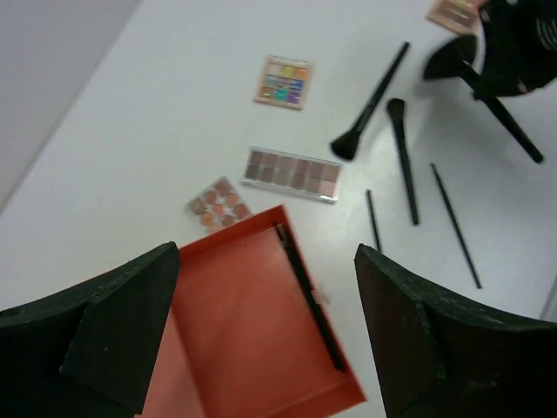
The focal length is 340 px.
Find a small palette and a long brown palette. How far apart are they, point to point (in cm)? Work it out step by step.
Small palette: at (218, 202), depth ≈ 46.0 cm
Long brown palette: at (293, 174), depth ≈ 45.7 cm
Difference across the image ≈ 10.7 cm
Depth difference = 46.0 − 45.7 = 0.3 cm
Distance = √(difference across the image² + depth difference²) = √(10.7² + 0.3²) = 10.7 cm
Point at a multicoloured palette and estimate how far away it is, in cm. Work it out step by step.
Position in the image: (284, 81)
Opposite edges: (259, 77), (308, 87)
Size in the image = √((308 − 259)² + (87 − 77)²) = 50 px
Actual size ≈ 7.2 cm
Depth = focal length × actual size ÷ size in the image = 340 × 7.2 ÷ 50 = 49.0 cm
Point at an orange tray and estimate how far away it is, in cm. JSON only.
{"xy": [234, 349], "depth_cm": 34.7}
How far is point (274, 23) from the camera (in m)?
0.509
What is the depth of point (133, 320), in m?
0.106
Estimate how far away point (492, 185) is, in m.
0.429
